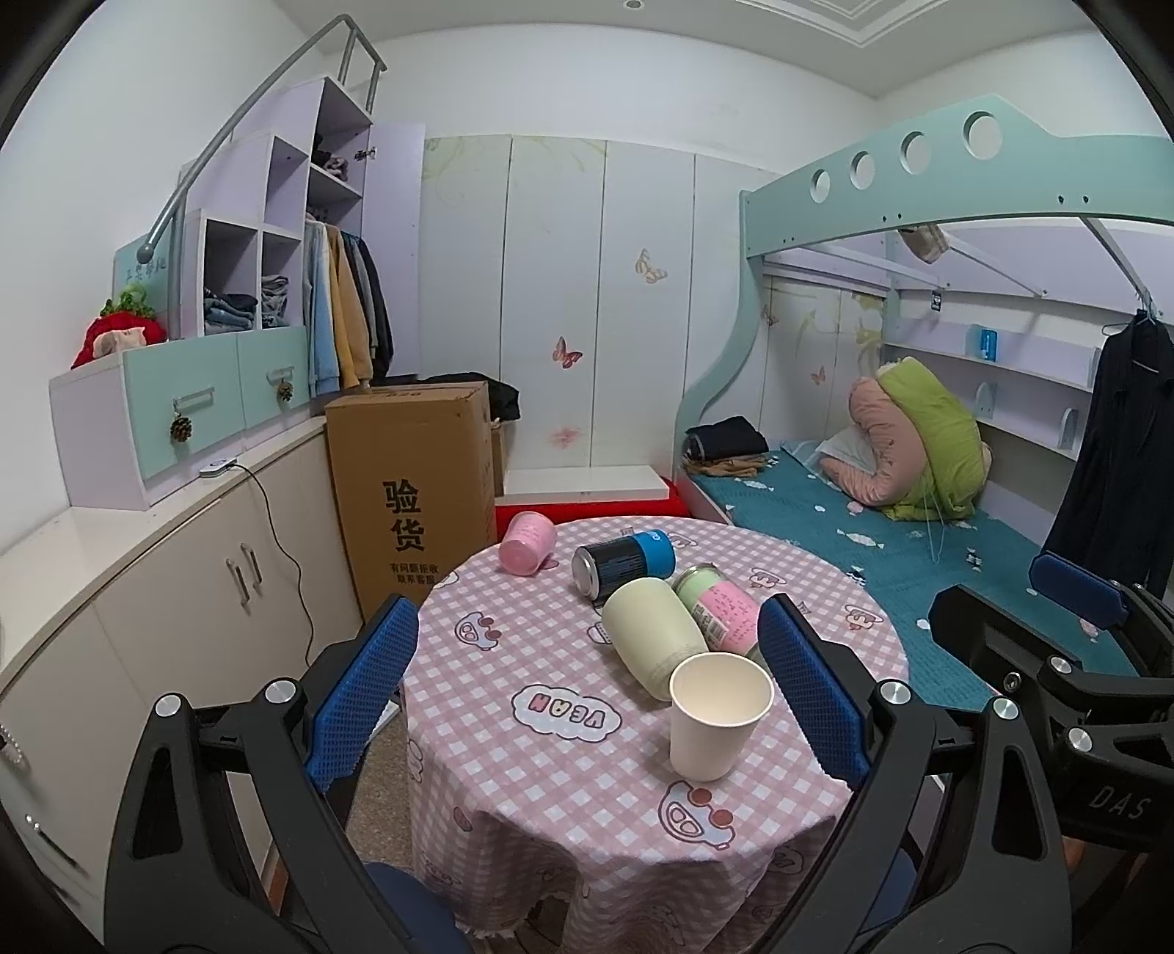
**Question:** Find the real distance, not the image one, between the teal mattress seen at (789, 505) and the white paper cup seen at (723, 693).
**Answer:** 135.8 cm

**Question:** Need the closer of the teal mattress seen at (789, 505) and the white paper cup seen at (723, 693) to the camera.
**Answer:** the white paper cup

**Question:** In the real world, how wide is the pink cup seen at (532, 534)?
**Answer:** 6.5 cm

